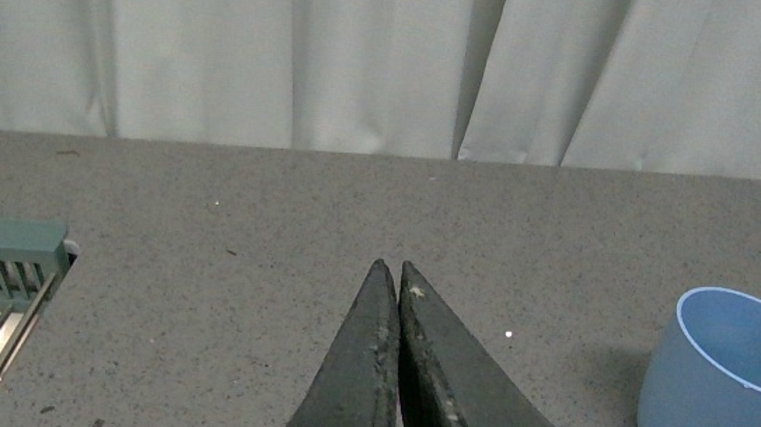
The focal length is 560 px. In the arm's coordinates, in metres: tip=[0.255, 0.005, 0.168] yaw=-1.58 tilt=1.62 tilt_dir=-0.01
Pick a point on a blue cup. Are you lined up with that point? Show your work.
Blue cup: pixel (709, 413)
Where the gripper would land if lowered vertically: below the picture
Offset right in the picture: about 0.212 m
Offset up in the picture: about 0.136 m
Picture right, in the arm's axes = (cos(yaw), sin(yaw)) = (cos(-1.58), sin(-1.58)) = (-0.009, -1.000)
Picture up, in the arm's axes = (-sin(yaw), cos(yaw)) = (1.000, -0.009)
Move = offset right * picture right + offset up * picture up = 0.212 * (-0.009, -1.000) + 0.136 * (1.000, -0.009) = (0.134, -0.213) m
Goal = tip + move = (0.255, 0.005) + (0.134, -0.213) = (0.389, -0.208) m
Length of the move = sqrt(0.134^2 + (-0.213)^2) = 0.252 m
Lined up (within 0.02 m)? 0.252 >= 0.02, so no
